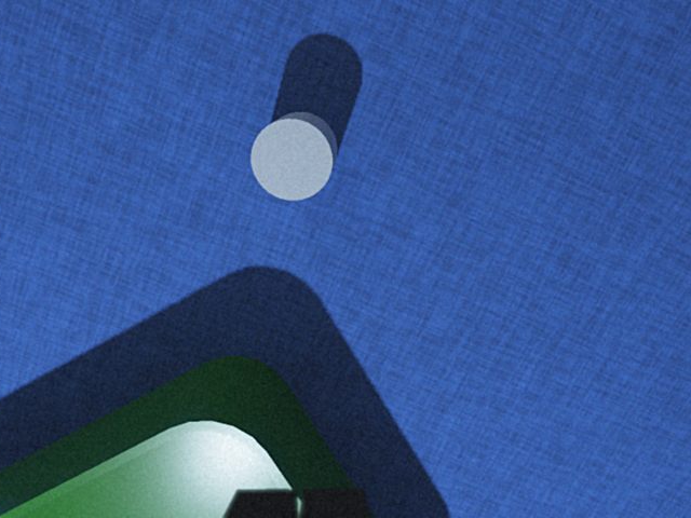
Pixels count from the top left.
How far is the cylinder at (294, 155) from me, looking through this camera, in cm? -> About 27.0 cm.
So how far away from us is the spot at pixel (549, 315) in this picture, in cm? -> About 32.6 cm.
depth of the spot at pixel (387, 79)
In cm, please. -> About 29.6 cm.
Estimate depth: the spot at pixel (371, 330). In cm, please. -> About 33.2 cm.
Guess how far the spot at pixel (681, 167) is from the lens. In cm, please. -> About 30.2 cm.
